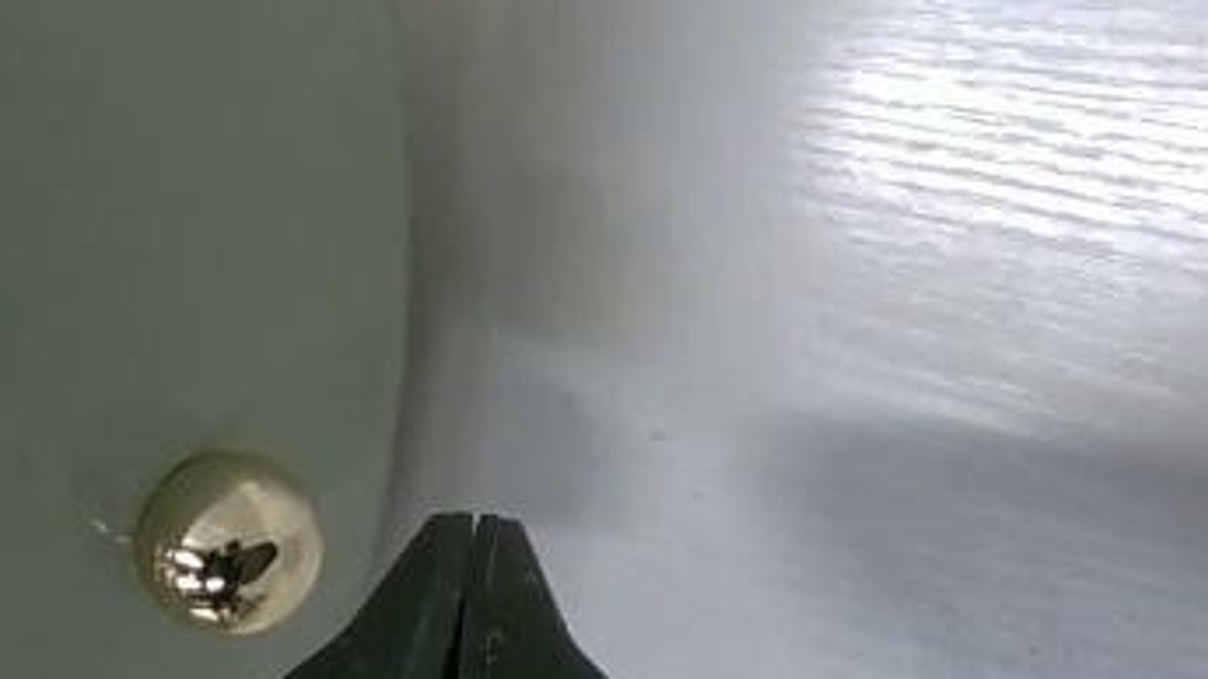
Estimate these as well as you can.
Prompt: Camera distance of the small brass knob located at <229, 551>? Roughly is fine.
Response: It's roughly 17 cm from the lens.

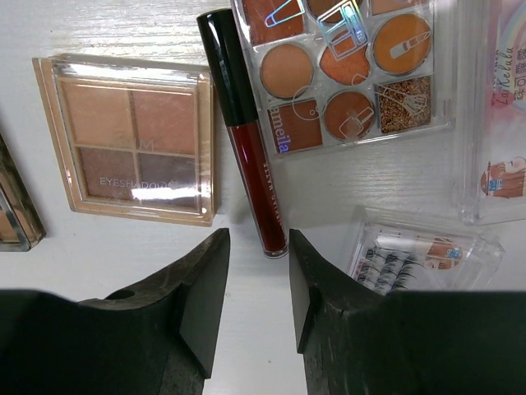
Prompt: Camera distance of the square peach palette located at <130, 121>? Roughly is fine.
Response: It's roughly 13 cm from the lens.

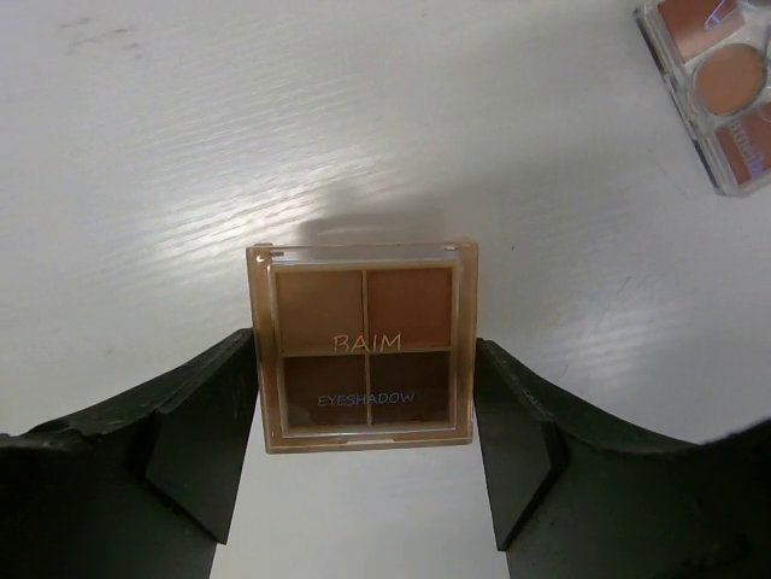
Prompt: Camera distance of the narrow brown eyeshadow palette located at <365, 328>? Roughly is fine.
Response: It's roughly 13 cm from the lens.

